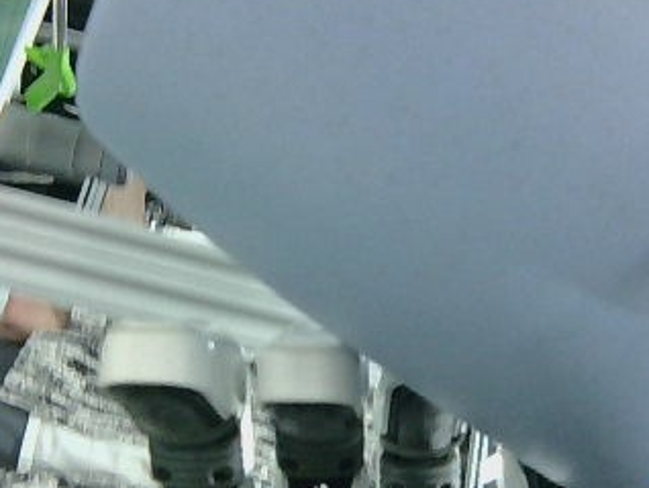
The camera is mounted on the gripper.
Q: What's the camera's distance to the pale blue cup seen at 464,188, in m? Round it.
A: about 0.12 meters
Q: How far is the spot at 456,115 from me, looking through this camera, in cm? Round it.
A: about 12 centimeters
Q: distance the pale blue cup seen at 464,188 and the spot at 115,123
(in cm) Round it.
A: about 6 centimeters
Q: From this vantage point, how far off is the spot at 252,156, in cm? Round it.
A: about 13 centimeters
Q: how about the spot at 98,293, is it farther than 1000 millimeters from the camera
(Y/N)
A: N
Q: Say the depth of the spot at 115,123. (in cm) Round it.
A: about 14 centimeters
